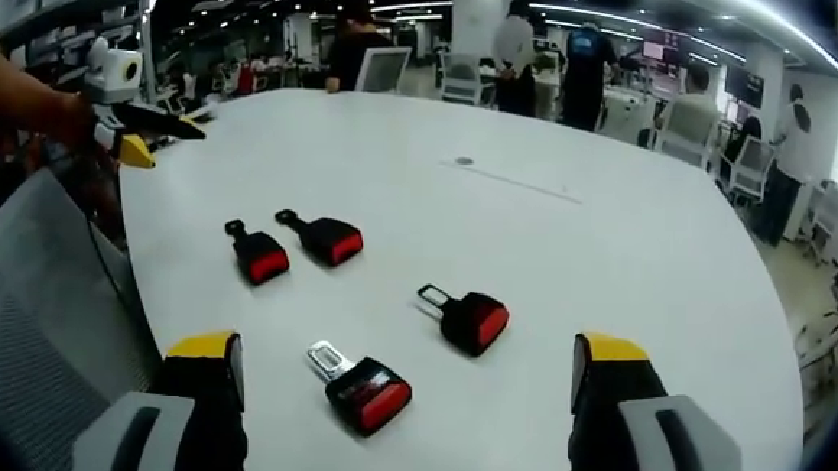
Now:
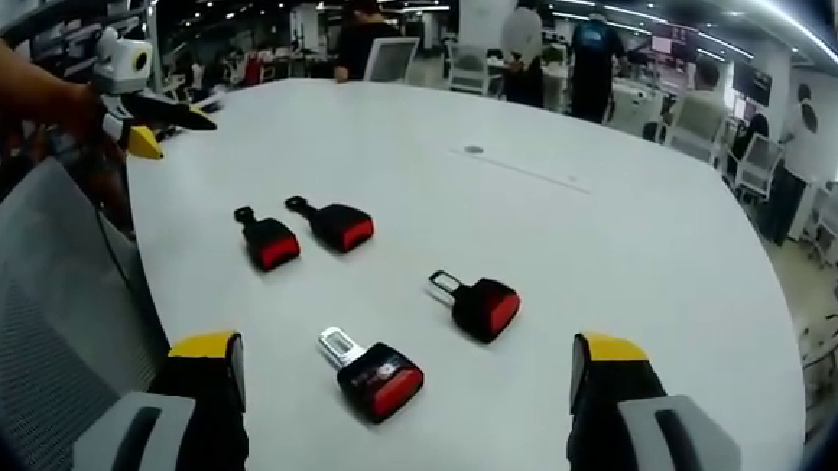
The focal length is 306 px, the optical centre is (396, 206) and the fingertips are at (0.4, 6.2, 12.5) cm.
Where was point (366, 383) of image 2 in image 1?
[354, 397]
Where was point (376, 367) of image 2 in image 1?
[364, 381]
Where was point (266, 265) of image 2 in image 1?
[256, 278]
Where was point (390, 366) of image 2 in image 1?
[378, 380]
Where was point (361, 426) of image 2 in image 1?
[350, 439]
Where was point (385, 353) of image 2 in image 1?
[373, 367]
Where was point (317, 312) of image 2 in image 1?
[306, 325]
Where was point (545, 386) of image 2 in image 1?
[537, 396]
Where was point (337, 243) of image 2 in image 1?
[326, 257]
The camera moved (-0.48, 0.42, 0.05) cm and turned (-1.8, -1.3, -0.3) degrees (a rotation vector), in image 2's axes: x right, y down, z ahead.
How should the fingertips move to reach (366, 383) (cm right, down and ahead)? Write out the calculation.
Same point in image 1: (354, 397)
Lens distortion: too large to triangulate
Depth by eye ≈ 18.4 cm
Right of the camera ≈ -2.0 cm
Down from the camera ≈ 12.2 cm
From the fingertips = (right, down, depth) - fingertips = (-2.0, 12.2, 18.4) - (0.4, 6.2, 12.5) = (-2.4, 6.0, 5.9) cm
Is that point where the fingertips would close? no
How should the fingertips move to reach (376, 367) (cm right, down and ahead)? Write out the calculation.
Same point in image 1: (364, 381)
Lens distortion: too large to triangulate
Depth by eye ≈ 19.4 cm
Right of the camera ≈ -1.4 cm
Down from the camera ≈ 11.4 cm
From the fingertips = (right, down, depth) - fingertips = (-1.4, 11.4, 19.4) - (0.4, 6.2, 12.5) = (-1.8, 5.2, 6.9) cm
Is that point where the fingertips would close? no
